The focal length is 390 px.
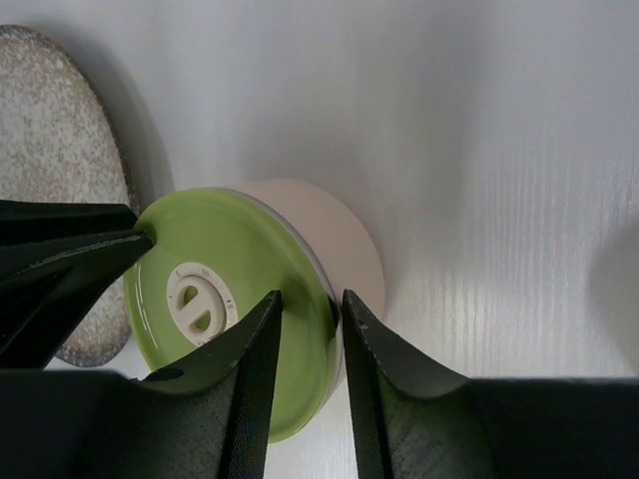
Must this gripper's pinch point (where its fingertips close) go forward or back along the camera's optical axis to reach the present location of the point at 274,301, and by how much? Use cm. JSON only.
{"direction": "back", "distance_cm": 2.1}

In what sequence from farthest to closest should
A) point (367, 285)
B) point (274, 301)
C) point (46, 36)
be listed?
point (46, 36)
point (367, 285)
point (274, 301)

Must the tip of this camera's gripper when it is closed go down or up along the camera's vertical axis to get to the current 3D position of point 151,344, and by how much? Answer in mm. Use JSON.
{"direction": "down", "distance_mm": 31}

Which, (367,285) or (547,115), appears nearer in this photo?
(547,115)

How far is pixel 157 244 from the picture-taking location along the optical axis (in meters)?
0.177

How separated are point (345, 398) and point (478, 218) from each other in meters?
0.131

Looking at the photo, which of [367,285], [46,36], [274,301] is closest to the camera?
[274,301]

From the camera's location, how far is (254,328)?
103 mm

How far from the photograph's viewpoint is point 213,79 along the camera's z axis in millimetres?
225

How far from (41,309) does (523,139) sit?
202 millimetres

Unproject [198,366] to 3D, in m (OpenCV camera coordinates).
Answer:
(-0.024, 0.025, 0.079)

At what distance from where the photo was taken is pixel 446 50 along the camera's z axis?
0.164m

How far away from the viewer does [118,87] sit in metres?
0.265

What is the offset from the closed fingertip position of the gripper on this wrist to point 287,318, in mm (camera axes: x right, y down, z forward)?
(-9, 9, 2)

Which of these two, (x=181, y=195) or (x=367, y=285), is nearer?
(x=181, y=195)

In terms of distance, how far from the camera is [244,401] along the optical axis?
0.244ft

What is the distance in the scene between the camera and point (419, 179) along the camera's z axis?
0.596 feet

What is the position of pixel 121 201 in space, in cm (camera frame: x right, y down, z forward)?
(-14.0, -3.0, 27.5)

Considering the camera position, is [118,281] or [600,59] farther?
[118,281]

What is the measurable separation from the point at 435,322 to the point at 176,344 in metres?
0.127

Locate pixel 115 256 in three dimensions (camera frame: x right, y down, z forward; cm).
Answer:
(-8.5, 0.6, 16.2)

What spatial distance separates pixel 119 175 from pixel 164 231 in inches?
4.94

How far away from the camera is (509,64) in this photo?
154mm

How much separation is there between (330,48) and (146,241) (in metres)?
0.125

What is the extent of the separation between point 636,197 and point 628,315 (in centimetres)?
4.8

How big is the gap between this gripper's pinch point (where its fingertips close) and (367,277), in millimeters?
44

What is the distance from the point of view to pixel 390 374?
0.244ft
